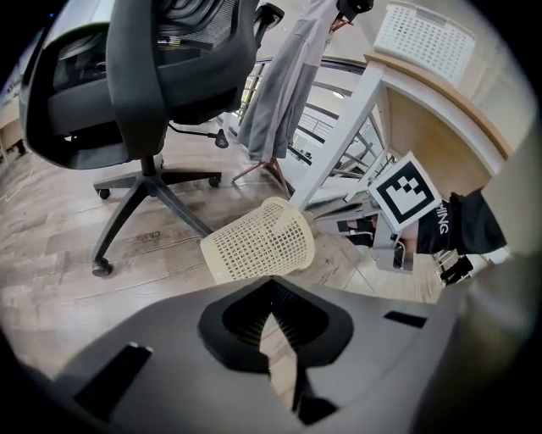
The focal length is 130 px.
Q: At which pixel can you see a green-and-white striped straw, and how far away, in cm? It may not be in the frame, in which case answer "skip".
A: skip
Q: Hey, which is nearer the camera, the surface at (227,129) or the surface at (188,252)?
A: surface at (188,252)
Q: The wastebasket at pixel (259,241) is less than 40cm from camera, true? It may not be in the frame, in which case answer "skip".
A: Yes.
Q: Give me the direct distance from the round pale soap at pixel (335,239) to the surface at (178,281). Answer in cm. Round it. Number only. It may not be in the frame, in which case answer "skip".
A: skip
